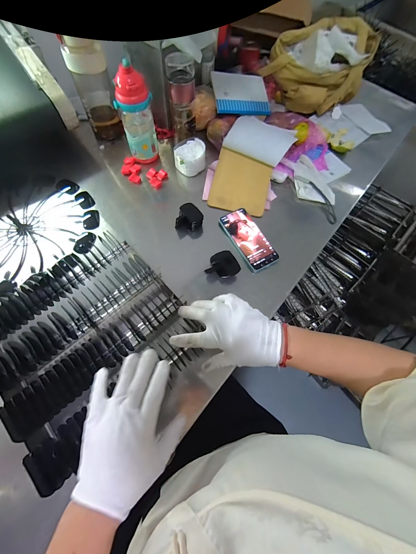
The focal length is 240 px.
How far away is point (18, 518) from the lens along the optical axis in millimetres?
427

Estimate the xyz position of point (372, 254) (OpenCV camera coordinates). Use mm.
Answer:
(717, -98, 1027)

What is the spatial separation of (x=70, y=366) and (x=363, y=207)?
3.826ft

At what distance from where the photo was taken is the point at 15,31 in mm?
583

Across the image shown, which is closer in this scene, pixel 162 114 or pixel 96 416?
pixel 96 416

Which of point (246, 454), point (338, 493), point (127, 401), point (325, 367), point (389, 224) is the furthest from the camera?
point (389, 224)

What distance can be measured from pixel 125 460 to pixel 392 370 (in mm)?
351

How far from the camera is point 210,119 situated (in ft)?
2.22

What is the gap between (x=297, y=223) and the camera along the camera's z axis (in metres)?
0.63

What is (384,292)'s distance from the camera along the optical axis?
105.7 centimetres

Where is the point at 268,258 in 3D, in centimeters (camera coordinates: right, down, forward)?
(13.9, -4.2, 53.8)

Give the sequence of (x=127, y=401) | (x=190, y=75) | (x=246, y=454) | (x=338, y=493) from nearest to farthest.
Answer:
(x=338, y=493)
(x=246, y=454)
(x=127, y=401)
(x=190, y=75)

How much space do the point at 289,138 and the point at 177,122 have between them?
297 mm

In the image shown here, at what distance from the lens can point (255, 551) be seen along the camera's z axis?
18.7cm

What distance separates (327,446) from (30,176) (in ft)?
2.60

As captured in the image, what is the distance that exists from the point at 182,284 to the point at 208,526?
85.9 cm

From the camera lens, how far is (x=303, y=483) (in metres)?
0.21

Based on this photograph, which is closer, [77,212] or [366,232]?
[77,212]

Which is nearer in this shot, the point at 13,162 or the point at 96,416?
the point at 96,416

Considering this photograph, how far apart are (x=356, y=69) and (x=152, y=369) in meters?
0.91

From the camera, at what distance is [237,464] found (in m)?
0.26

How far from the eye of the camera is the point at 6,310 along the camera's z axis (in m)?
0.40

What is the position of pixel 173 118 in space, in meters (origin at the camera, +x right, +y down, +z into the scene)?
(-0.093, -0.423, 0.628)
